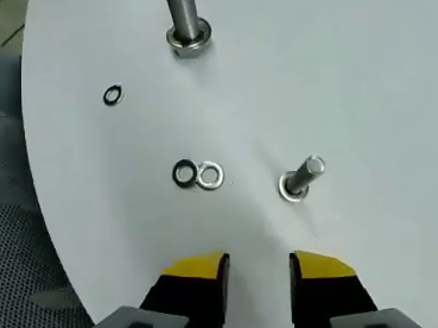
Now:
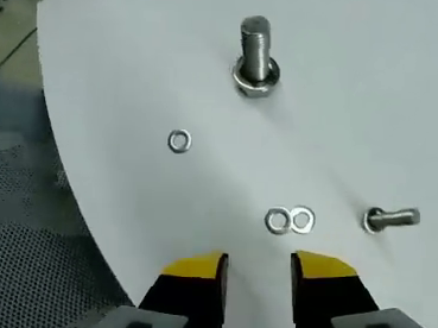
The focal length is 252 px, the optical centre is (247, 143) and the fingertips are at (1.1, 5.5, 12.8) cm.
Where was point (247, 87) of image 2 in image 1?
[178, 47]
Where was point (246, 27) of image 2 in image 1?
out of view
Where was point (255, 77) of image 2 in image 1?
[184, 36]
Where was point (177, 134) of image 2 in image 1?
[113, 89]
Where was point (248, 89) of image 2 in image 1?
[179, 49]
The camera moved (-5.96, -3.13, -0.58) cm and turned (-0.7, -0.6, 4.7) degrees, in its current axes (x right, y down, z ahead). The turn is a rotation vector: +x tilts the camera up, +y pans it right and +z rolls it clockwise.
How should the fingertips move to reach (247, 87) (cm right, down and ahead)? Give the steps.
In image 1: (178, 47)
Lens distortion: too large to triangulate
Depth ≈ 19.1 cm
Right of the camera = (x - centre x) · depth / focal length = (247 - 247) · 19.1 / 252 = 0.0 cm
Down from the camera = (y - centre y) · depth / focal length = (87 - 143) · 19.1 / 252 = -4.2 cm
From the fingertips = (right, down, depth) - fingertips = (0.0, -4.2, 19.1) - (1.1, 5.5, 12.8) = (-1.1, -9.7, 6.3) cm
If I closed now, would that point be between the fingertips? no
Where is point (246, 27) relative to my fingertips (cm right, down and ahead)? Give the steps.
In image 1: out of view, so can't triangulate
Depth ≈ 14.6 cm
Right of the camera ≈ -0.1 cm
Down from the camera ≈ -7.2 cm
From the fingertips = (right, down, depth) - fingertips = (-0.1, -7.2, 14.6) - (1.1, 5.5, 12.8) = (-1.2, -12.7, 1.8) cm
If I closed now, would that point be between the fingertips? no
